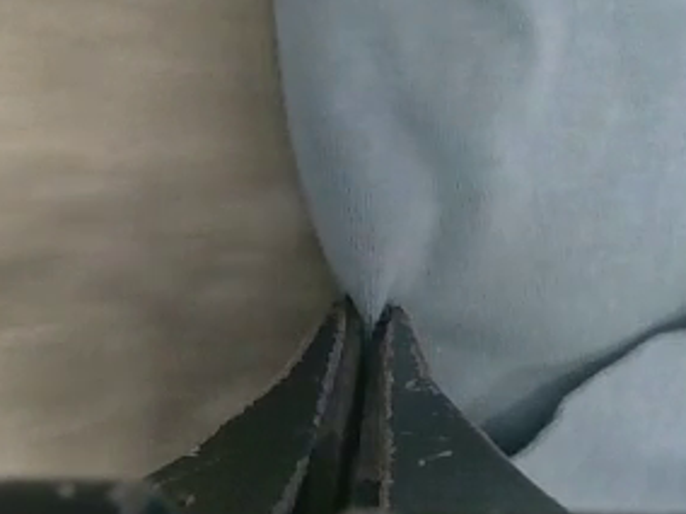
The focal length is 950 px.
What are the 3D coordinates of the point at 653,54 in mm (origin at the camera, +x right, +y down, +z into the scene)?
(53, -35, 158)

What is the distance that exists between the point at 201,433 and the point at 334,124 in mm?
51

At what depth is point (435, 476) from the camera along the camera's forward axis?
0.271 feet

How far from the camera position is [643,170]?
0.164 meters

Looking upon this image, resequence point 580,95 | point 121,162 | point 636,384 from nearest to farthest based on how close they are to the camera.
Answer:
1. point 121,162
2. point 580,95
3. point 636,384

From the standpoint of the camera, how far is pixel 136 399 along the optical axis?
14.1 centimetres

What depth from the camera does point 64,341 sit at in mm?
134

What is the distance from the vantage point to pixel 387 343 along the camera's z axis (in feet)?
0.405

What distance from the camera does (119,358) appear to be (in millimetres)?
138

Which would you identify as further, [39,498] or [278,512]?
[278,512]

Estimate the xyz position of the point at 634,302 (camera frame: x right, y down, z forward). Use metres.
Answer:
(0.054, 0.008, 0.172)

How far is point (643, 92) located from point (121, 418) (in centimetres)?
10.0

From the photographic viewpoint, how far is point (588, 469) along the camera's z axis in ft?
0.582

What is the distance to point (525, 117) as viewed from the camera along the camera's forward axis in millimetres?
150

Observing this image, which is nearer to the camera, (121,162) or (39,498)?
(39,498)

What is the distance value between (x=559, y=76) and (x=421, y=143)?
0.027 meters

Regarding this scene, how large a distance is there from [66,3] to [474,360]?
3.41 inches

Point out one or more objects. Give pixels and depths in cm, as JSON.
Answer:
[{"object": "grey-blue t-shirt", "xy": [607, 63], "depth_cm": 15.5}]
